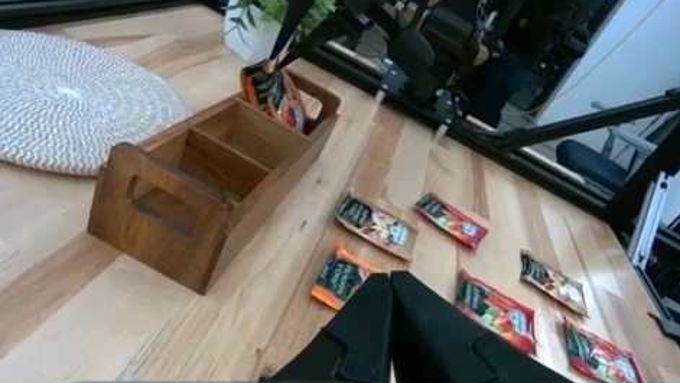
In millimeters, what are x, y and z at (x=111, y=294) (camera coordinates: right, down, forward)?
(-121, 55, 248)

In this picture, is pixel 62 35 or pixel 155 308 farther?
pixel 62 35

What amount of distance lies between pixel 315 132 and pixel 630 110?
0.537m

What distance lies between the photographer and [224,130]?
0.384 m

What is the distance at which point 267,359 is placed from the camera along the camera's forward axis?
0.840ft

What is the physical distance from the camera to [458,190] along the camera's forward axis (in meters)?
0.580

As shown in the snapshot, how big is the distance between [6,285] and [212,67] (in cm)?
38.2

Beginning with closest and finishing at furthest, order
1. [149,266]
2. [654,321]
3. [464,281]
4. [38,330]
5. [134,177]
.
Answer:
1. [38,330]
2. [134,177]
3. [149,266]
4. [464,281]
5. [654,321]

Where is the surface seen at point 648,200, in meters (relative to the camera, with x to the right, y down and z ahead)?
(0.461, 0.013, 0.684)

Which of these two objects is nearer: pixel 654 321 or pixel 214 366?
pixel 214 366

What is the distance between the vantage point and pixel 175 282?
0.272 metres

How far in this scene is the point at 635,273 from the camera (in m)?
0.622

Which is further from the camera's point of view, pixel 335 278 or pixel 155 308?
pixel 335 278

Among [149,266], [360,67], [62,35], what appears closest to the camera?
[149,266]

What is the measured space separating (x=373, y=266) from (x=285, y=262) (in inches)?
3.02

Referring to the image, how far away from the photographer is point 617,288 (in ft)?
1.808

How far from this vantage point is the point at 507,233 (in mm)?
538

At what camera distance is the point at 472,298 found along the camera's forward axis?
386 millimetres

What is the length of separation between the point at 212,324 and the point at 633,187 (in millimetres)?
705

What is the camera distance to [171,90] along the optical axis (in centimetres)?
44.2

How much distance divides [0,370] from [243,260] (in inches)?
5.67

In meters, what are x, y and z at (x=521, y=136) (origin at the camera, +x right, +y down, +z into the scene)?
(0.295, -0.089, 0.758)

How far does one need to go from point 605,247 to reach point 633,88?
3.106 meters
